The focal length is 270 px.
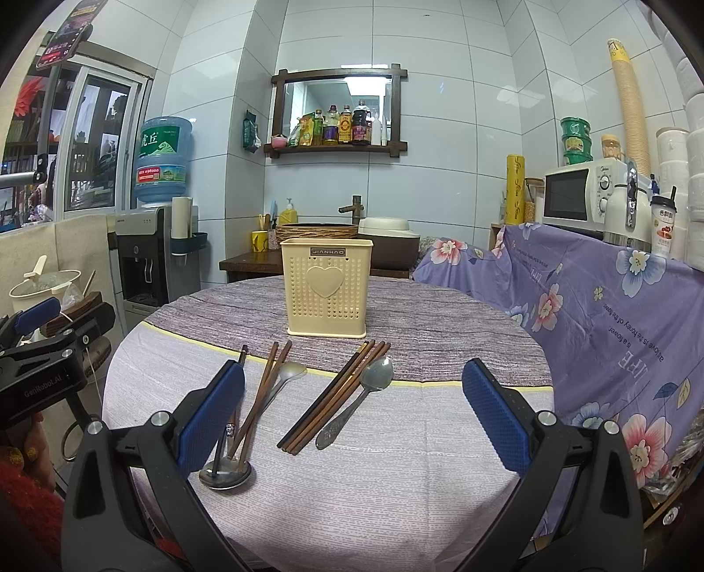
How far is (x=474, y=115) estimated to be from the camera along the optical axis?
117.9 cm

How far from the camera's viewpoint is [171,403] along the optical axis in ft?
0.780

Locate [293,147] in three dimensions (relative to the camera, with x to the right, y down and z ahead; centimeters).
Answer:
(-31.0, -71.5, 126.6)

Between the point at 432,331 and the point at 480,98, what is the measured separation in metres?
1.451

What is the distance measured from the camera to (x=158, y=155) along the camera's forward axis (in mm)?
809

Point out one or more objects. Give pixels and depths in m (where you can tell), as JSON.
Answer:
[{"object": "metal spoon", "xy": [359, 398], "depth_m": 0.287}, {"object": "round table", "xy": [352, 483], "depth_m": 0.173}, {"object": "cream perforated utensil holder", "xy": [327, 288], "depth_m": 0.416}, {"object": "purple floral cloth", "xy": [617, 316]}, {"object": "microwave", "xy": [580, 195]}]

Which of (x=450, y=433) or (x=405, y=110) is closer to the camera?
(x=450, y=433)

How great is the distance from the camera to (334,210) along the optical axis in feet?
4.636

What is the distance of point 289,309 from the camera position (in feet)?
1.417

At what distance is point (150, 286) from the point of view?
0.921 m

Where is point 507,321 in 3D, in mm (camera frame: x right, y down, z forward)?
(329, 79, 502)

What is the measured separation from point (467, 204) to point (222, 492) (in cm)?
149.9

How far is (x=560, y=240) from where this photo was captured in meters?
0.693

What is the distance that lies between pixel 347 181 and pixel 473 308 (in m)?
1.041

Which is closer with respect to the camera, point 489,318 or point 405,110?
point 489,318

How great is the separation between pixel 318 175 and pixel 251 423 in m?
1.353

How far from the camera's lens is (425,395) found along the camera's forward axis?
0.290 metres

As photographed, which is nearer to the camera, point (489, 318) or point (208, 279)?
point (489, 318)
